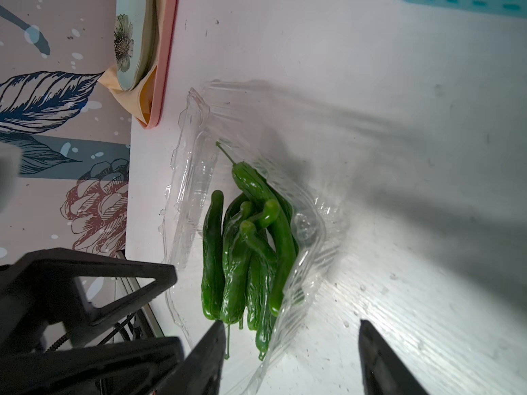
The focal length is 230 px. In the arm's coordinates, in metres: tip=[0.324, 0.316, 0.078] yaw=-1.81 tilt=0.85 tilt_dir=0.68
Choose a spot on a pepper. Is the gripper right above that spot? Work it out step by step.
Pepper: at (213, 281)
Spot straight below the gripper: (363, 289)
Gap right in the image ~ -0.084 m
Gap up in the image ~ 0.000 m
Image right, in the arm's axes = (cos(yaw), sin(yaw)) = (cos(-1.81), sin(-1.81)) = (-0.237, -0.972)
Image up, in the arm's axes = (-sin(yaw), cos(yaw)) = (0.972, -0.237)
Move = gap right * image right + gap up * image up = -0.084 * (-0.237, -0.972) + 0.000 * (0.972, -0.237) = (0.020, 0.082) m
Target = tip + move = (0.324, 0.316) + (0.020, 0.082) = (0.344, 0.398) m
Distance to move = sqrt(0.020**2 + 0.082**2) = 0.084 m
Lined up (within 0.02 m)? 0.084 >= 0.02, so no
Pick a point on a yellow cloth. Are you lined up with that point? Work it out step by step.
Yellow cloth: at (136, 99)
Spot straight below the gripper: (363, 289)
Gap right in the image ~ -0.357 m
Gap up in the image ~ 0.201 m
Image right, in the arm's axes = (cos(yaw), sin(yaw)) = (cos(-1.81), sin(-1.81)) = (-0.237, -0.972)
Image up, in the arm's axes = (-sin(yaw), cos(yaw)) = (0.972, -0.237)
Move = gap right * image right + gap up * image up = -0.357 * (-0.237, -0.972) + 0.201 * (0.972, -0.237) = (0.280, 0.299) m
Target = tip + move = (0.324, 0.316) + (0.280, 0.299) = (0.604, 0.615) m
Distance to move = sqrt(0.280**2 + 0.299**2) = 0.410 m
Lined up (within 0.02 m)? 0.410 >= 0.02, so no
